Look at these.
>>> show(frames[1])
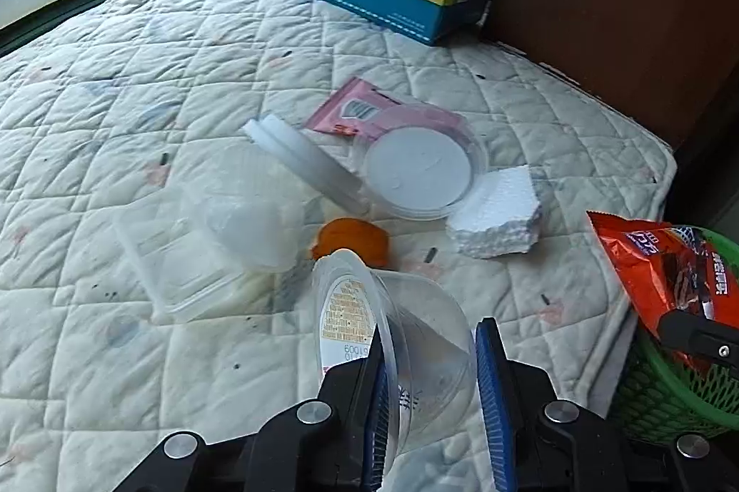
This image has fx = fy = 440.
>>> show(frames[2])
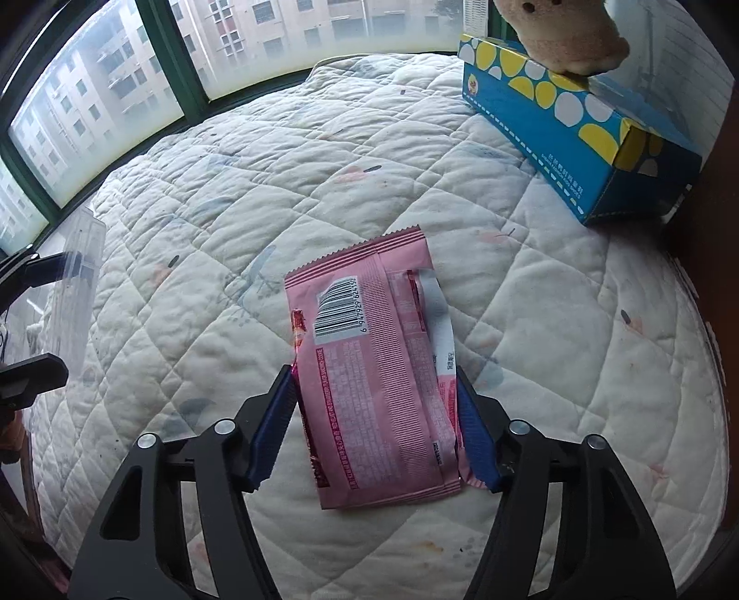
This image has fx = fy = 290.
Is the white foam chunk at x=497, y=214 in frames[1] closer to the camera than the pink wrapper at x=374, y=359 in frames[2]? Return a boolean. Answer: false
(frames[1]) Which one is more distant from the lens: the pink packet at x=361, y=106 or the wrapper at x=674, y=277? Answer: the pink packet
